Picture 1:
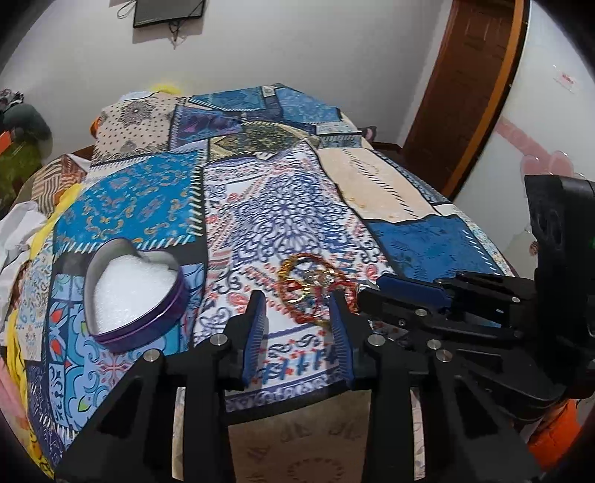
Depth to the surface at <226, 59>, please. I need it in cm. Approximately 99.1 cm.
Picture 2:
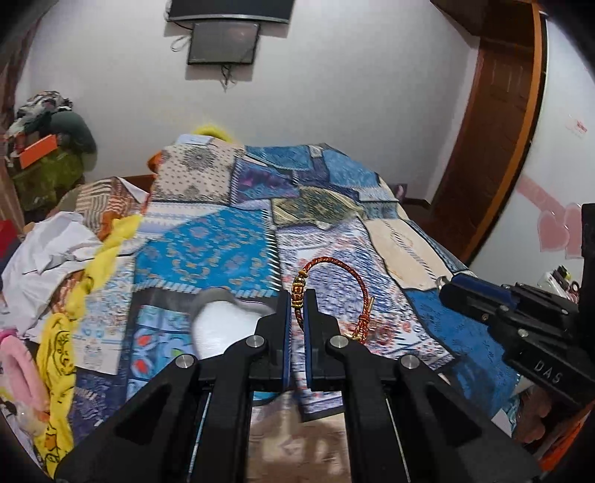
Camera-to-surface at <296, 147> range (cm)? Approximately 88.1 cm.
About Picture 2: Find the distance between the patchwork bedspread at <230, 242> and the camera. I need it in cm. Approximately 36.6 cm.
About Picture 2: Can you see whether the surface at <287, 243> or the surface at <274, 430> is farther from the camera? The surface at <287, 243>.
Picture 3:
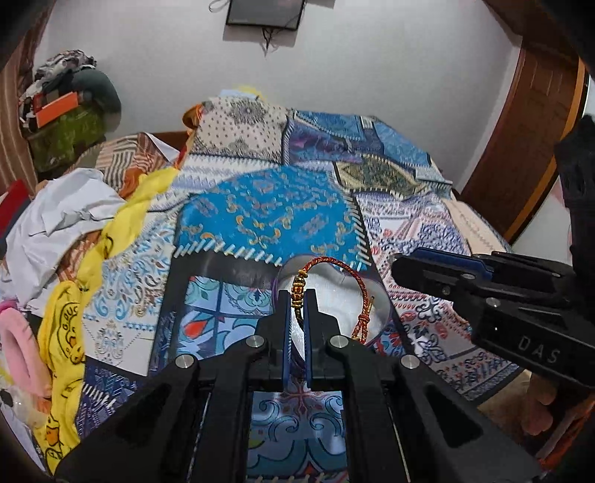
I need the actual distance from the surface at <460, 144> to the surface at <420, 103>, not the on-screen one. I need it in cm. Approximately 65.1 cm.
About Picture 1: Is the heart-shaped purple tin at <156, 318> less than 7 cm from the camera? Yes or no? No.
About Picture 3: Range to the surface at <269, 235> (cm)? Approximately 25.1 cm.
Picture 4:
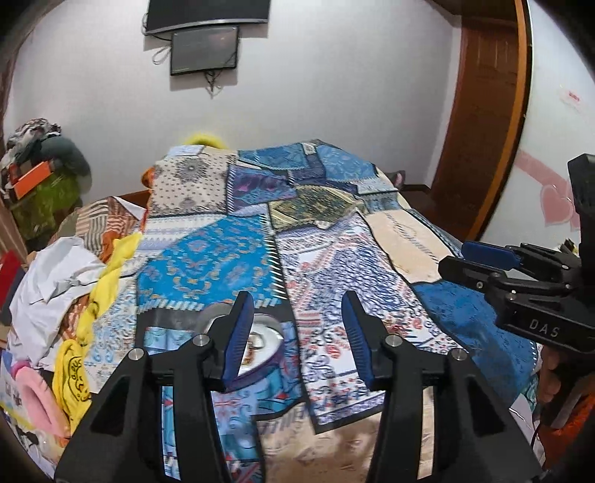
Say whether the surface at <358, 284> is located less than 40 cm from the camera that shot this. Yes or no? Yes.
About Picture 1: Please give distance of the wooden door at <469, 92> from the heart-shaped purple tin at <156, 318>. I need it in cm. Approximately 210.5 cm.
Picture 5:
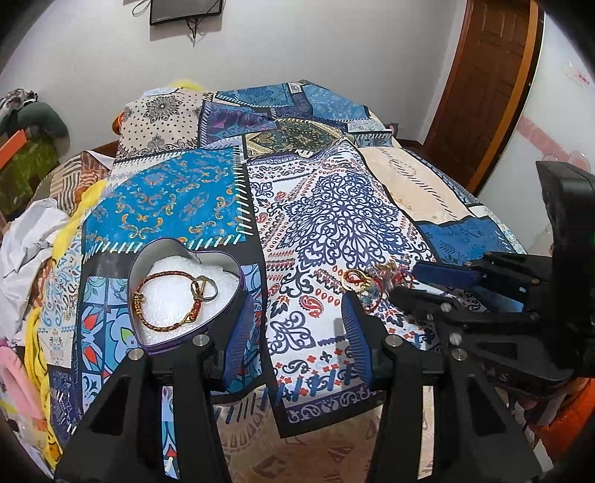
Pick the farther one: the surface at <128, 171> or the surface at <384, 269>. The surface at <128, 171>.
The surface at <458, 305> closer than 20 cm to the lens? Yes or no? Yes.
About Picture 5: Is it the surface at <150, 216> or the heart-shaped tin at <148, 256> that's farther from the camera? The surface at <150, 216>.
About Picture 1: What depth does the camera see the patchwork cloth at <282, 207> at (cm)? Approximately 21.1 cm.
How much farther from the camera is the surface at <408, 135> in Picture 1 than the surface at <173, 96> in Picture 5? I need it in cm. 144.5 cm.
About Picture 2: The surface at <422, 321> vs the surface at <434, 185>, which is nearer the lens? The surface at <422, 321>.
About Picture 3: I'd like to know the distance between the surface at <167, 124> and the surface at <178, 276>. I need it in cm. Approximately 146.0 cm.
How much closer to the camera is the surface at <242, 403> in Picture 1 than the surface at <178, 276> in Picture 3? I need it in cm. 9.6 cm.
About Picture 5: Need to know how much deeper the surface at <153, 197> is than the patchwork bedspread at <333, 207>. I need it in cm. Approximately 3.8 cm.
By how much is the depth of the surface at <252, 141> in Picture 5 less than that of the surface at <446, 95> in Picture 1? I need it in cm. 92.7 cm.
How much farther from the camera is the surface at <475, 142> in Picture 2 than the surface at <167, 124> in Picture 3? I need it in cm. 24.1 cm.
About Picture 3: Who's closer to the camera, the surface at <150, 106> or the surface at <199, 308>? The surface at <199, 308>.
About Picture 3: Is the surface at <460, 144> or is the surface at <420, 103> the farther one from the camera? The surface at <460, 144>.
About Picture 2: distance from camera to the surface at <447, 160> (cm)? Approximately 180.6 cm.
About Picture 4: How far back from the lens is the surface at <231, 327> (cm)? Approximately 8.5 cm.
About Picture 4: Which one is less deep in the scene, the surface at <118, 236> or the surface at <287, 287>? The surface at <287, 287>.
